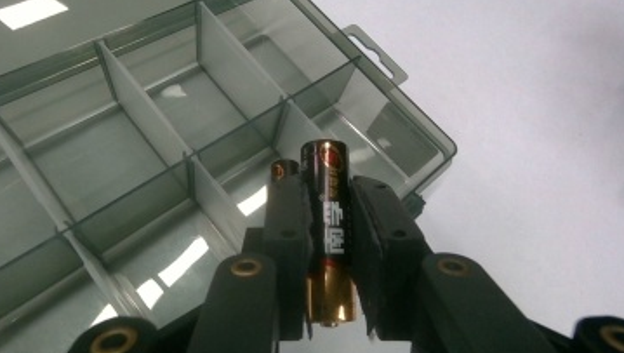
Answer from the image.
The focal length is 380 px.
The vector from the spot at pixel column 508, row 99 to the battery at column 327, row 228 has a length of 0.216 m.
Relative to the camera, the spot at pixel column 558, row 63 sits at a depth of 0.292 m.
Of the battery at column 327, row 228 and the open compartment box at column 138, row 133, the one nearer the lens is the battery.
Checking the spot at pixel column 268, row 25 against the spot at pixel column 357, row 13, the farther from the camera turns out to be the spot at pixel column 357, row 13.
From the viewpoint of this photo, the spot at pixel column 207, row 273 is 0.160 m away.
A string stretched from the open compartment box at column 138, row 133 to the spot at pixel column 558, row 63 would measure 0.297 m.
The camera sees the spot at pixel column 379, row 162 at a depth of 0.209 m.
